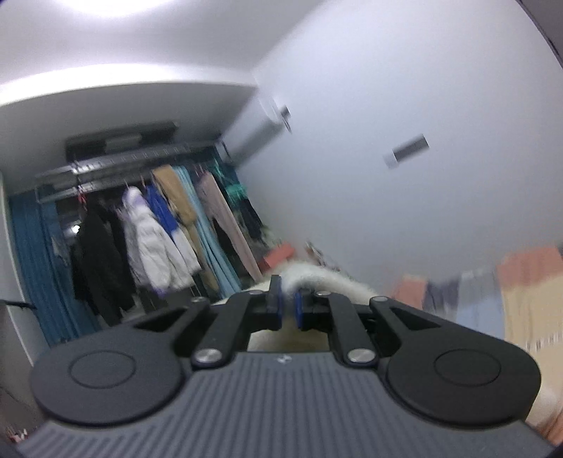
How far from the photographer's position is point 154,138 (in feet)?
6.914

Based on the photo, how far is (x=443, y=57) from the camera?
1.271 meters

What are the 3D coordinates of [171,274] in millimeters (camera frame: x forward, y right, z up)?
(1497, -707, -361)

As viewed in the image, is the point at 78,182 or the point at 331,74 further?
the point at 331,74

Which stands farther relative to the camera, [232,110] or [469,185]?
[232,110]

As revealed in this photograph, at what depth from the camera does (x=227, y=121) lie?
2.612m

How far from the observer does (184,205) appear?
1807mm

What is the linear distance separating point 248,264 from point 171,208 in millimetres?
700

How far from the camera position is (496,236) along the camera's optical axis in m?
1.366

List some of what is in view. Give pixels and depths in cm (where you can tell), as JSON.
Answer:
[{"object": "clothes rack", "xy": [88, 166], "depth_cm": 153.2}, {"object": "patchwork bed cover", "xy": [528, 282]}]

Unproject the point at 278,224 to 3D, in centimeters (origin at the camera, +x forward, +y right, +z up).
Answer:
(263.2, -6.1, -7.1)

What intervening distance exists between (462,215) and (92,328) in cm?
300.5

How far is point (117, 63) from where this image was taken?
1368 millimetres

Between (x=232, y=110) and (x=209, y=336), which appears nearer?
(x=209, y=336)

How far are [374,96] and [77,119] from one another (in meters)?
2.212

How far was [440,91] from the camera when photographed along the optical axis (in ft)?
4.521

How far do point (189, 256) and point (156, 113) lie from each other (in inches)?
50.50

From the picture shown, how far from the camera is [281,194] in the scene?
250.3 centimetres
